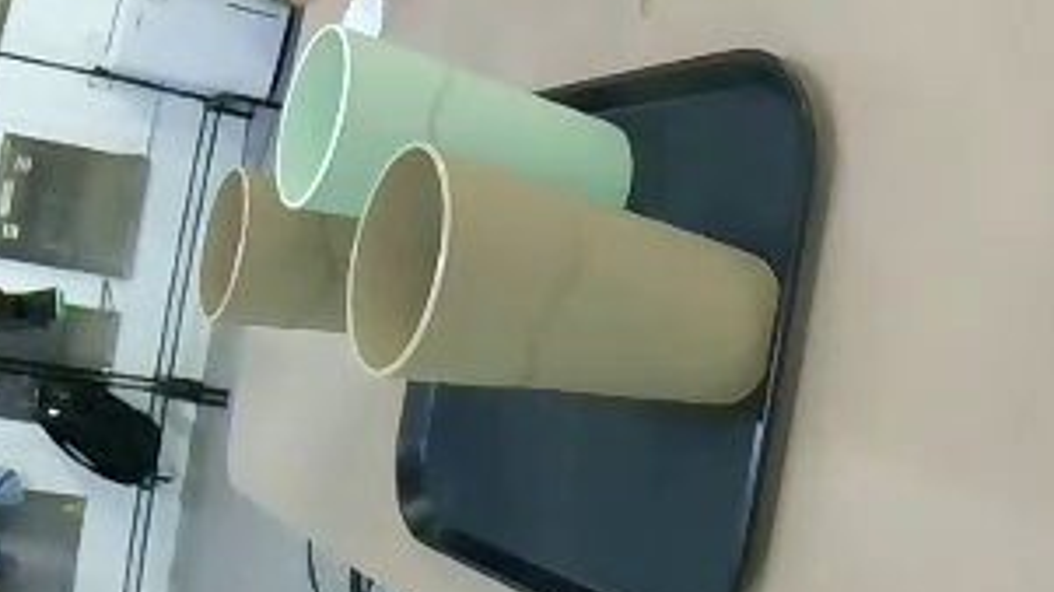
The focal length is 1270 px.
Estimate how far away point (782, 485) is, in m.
0.497
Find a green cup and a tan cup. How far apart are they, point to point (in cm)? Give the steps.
Green cup: pixel (365, 99), depth ≈ 52.7 cm
Tan cup: pixel (498, 281), depth ≈ 42.8 cm
Offset across the image ≈ 10.9 cm
Depth offset = 52.7 − 42.8 = 9.9 cm
Distance = √(offset across the image² + depth offset²) = √(10.9² + 9.9²) = 14.7 cm
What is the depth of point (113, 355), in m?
4.105
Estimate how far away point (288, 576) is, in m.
3.410
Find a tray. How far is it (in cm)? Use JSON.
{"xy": [614, 509], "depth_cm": 59.6}
